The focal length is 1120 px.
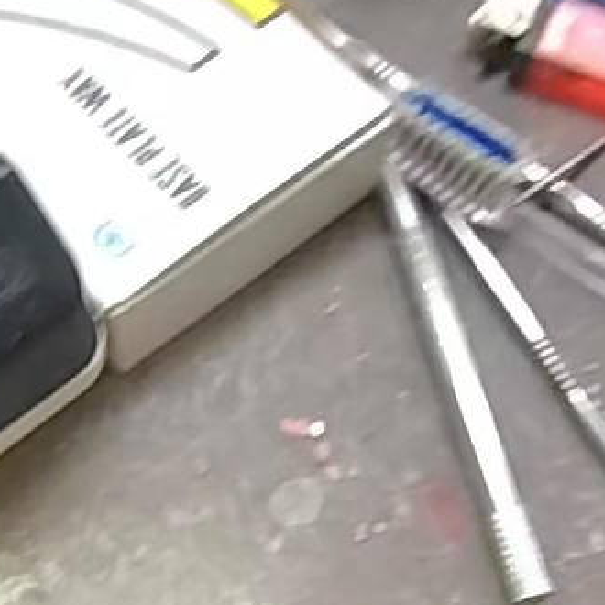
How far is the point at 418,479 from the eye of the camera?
244 mm

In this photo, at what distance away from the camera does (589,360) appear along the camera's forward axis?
0.261 metres

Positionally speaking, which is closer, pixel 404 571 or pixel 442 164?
pixel 404 571

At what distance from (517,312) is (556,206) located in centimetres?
3.1

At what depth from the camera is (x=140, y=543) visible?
0.233 metres

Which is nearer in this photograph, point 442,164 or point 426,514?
point 426,514

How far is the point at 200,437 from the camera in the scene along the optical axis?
0.245 m

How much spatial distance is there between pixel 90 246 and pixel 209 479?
5.6cm

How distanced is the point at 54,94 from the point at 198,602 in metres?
0.115

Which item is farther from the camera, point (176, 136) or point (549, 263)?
point (549, 263)

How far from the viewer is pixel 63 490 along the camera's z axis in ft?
0.775

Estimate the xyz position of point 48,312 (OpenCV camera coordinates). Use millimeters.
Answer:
(-46, 2, 202)

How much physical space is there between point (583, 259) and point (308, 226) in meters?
0.064

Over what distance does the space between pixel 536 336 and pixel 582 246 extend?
0.087 ft

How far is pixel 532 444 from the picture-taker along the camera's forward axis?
0.251 meters

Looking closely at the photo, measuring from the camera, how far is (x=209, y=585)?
0.229m

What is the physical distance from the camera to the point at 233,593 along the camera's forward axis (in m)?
0.229

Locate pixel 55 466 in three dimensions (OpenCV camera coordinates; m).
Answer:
(-0.053, 0.036, 0.238)

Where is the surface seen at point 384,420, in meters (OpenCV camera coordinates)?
(0.018, 0.026, 0.250)

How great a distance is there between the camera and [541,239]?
0.272 meters
